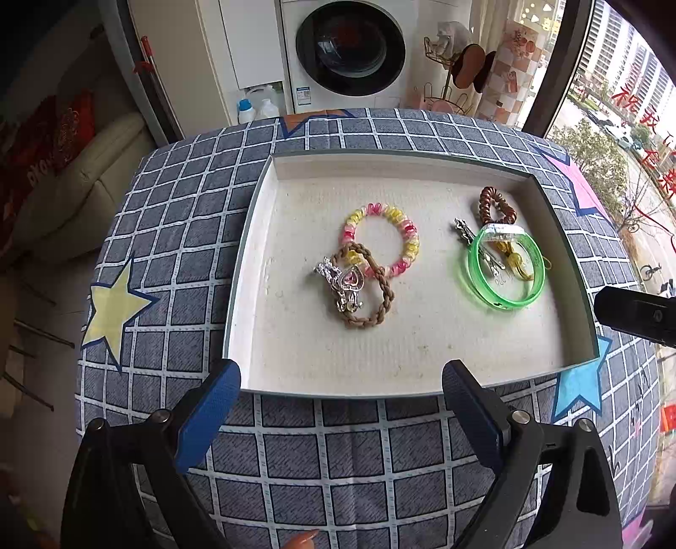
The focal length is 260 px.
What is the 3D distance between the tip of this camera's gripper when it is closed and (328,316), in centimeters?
5.8

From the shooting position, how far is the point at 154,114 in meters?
0.687

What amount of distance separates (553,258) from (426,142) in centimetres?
20.7

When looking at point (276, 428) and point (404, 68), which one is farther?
point (404, 68)

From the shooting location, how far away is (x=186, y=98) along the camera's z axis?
0.653 meters

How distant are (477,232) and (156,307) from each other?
0.304 metres

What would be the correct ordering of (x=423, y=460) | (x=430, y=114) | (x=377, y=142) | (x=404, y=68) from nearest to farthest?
(x=423, y=460) < (x=377, y=142) < (x=430, y=114) < (x=404, y=68)

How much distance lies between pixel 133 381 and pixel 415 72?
1467 mm

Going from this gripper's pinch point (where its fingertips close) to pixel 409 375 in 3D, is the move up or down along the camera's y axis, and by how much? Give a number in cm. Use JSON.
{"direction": "down", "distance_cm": 2.5}

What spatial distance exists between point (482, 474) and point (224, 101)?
123.5 centimetres

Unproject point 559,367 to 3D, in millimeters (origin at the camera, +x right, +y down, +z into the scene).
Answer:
(192, 69, 161)

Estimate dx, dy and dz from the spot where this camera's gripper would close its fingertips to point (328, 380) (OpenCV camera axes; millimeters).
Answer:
(-8, 27, 37)

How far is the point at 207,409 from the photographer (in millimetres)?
76

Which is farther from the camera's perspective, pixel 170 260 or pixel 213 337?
pixel 170 260

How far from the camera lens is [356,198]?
0.765ft

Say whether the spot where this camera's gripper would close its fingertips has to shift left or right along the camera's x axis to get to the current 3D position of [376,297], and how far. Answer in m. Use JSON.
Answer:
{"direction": "right", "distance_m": 0.026}

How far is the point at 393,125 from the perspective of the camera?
293 millimetres

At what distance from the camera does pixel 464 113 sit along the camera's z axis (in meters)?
0.962

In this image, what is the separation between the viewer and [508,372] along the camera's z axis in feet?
0.536

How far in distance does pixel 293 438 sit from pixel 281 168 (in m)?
0.236

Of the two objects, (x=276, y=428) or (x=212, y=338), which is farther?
(x=212, y=338)

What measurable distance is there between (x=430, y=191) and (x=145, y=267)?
0.301 metres

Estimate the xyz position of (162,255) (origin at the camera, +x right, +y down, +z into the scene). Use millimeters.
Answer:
(-180, -33, 218)

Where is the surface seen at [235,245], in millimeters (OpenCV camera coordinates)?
(-94, -39, 219)

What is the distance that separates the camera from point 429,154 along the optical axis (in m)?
0.220

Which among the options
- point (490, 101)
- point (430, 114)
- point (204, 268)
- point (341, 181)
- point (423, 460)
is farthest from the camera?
point (490, 101)

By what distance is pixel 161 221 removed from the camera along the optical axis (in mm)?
239
